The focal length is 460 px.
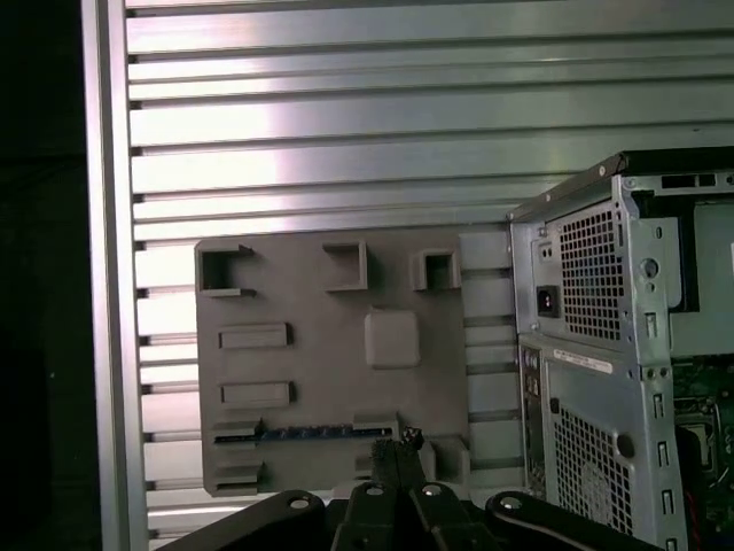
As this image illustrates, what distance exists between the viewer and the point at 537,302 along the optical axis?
0.36 m

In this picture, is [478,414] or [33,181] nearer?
[478,414]

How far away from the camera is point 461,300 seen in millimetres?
376

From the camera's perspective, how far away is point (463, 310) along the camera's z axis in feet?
1.25

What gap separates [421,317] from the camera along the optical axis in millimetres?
373

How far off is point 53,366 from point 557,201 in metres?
1.31

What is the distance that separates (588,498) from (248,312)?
10.66 inches

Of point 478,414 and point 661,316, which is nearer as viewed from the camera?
point 661,316

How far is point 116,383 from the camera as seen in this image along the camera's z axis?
0.37 metres

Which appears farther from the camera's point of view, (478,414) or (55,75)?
(55,75)

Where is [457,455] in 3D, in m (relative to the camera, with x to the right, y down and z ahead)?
(0.068, 0.133, 0.343)

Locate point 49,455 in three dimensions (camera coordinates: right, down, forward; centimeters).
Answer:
(-81.5, 44.8, 115.2)

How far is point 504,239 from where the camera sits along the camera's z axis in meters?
0.38

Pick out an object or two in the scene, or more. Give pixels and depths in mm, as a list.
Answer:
- mauve-grey fixture (332, 369): 369 mm

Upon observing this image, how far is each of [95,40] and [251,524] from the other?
434 mm

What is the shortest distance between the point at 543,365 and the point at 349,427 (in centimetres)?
15.5

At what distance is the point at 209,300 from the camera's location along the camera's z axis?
370 millimetres

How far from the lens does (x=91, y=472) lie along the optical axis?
1153mm
